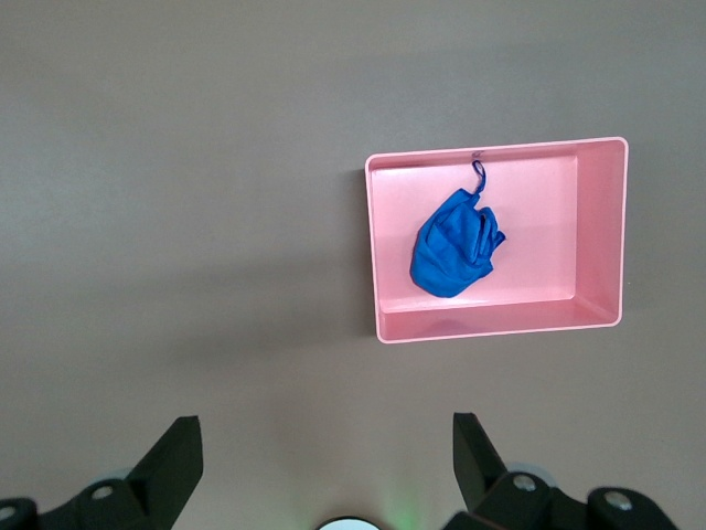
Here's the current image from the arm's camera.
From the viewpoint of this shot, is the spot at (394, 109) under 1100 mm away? Yes.
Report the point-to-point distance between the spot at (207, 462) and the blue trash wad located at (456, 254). 523 mm.
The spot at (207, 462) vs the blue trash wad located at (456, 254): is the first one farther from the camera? Yes.
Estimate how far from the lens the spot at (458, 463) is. 144 mm.
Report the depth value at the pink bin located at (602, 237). 570 mm.
